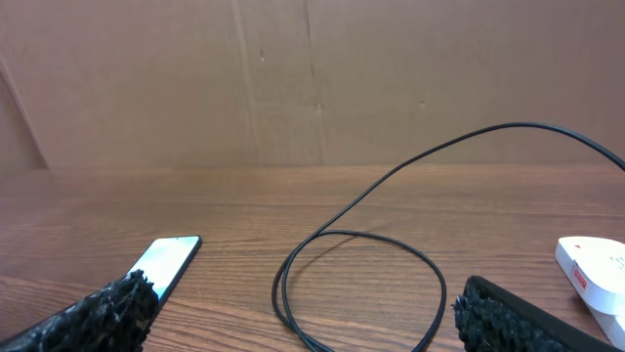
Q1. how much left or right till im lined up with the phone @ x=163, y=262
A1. Left by 7.7 in.

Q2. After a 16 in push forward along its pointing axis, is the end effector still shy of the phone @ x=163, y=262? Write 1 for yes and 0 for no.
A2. 0

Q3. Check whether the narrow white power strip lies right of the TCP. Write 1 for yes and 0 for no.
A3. 1

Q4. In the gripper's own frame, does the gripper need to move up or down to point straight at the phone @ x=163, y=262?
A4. Down.

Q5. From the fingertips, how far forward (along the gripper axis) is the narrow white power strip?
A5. 7.1 in.

